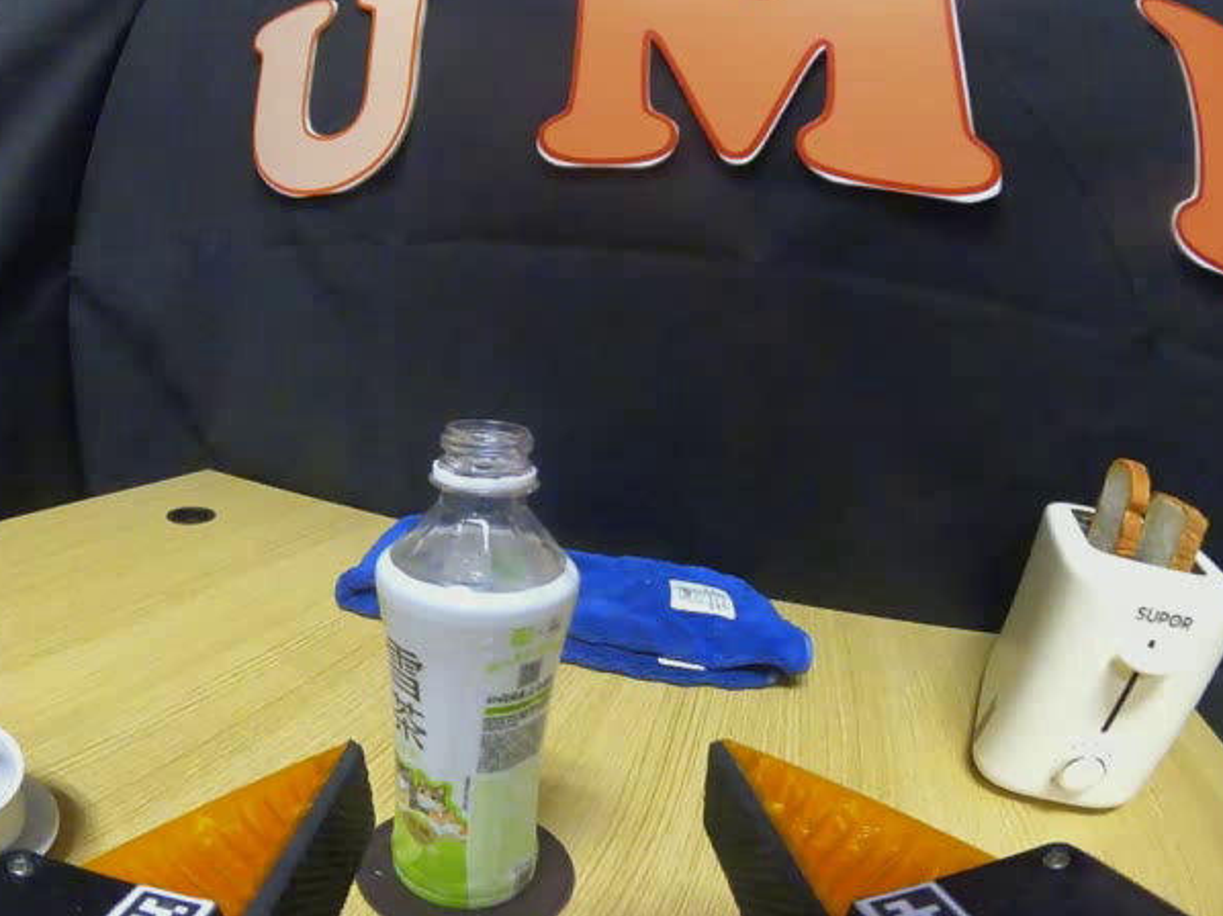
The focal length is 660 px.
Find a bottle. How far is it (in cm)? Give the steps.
Location: (469, 702)
Edges: (389, 664), (559, 664)
Size in the image = 559 - 389 = 170 px
Real size ≈ 5.0 cm
Depth = focal length · real size / size in the image = 660 · 5.0 / 170 = 19.4 cm
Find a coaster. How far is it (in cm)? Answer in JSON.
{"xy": [465, 908], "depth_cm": 22.8}
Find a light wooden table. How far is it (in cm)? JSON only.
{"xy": [138, 624], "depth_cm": 45.7}
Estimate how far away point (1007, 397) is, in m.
0.411
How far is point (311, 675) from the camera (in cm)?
42.3
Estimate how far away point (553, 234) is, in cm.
56.3
